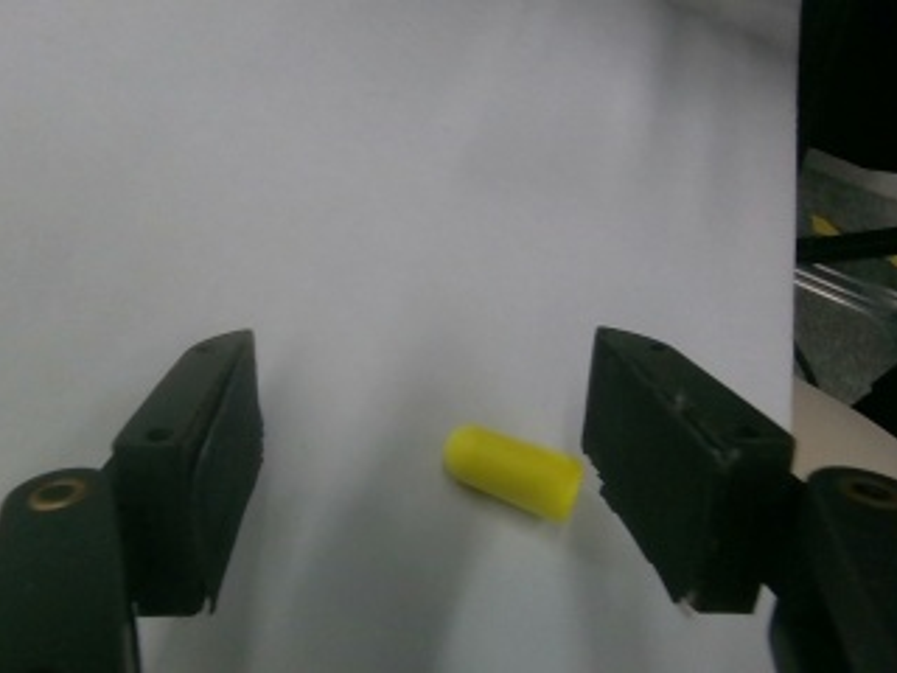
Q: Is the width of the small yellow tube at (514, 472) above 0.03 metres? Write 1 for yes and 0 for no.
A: 0
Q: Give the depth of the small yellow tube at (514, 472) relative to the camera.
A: Approximately 4.5 inches.
